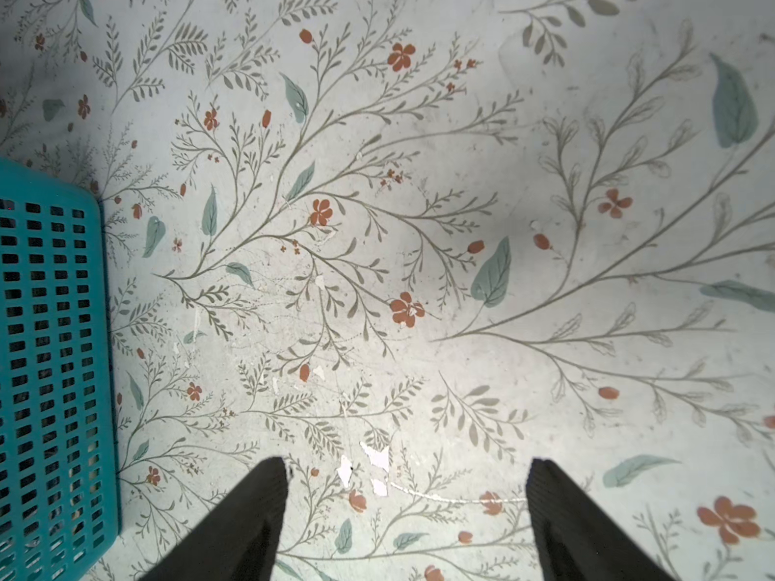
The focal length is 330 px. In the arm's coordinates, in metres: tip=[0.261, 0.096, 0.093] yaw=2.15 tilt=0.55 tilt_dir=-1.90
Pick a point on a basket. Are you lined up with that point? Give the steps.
Basket: pixel (33, 408)
Spot straight below the gripper: (467, 387)
Gap right in the picture ≈ -0.277 m
Gap up in the picture ≈ -0.030 m
Picture right, in the arm's axes = (cos(yaw), sin(yaw)) = (cos(2.15), sin(2.15)) = (-0.547, 0.837)
Picture up, in the arm's axes = (-sin(yaw), cos(yaw)) = (-0.837, -0.547)
Move = gap right × picture right + gap up × picture up = -0.277 × (-0.547, 0.837) + (-0.030) × (-0.837, -0.547) = (0.177, -0.215) m
New position = tip + move = (0.261, 0.096) + (0.177, -0.215) = (0.438, -0.119) m
Distance to move = √(0.177² + (-0.215)²) = 0.278 m
Lined up (within 0.02 m)? 0.278 ≥ 0.02, so no
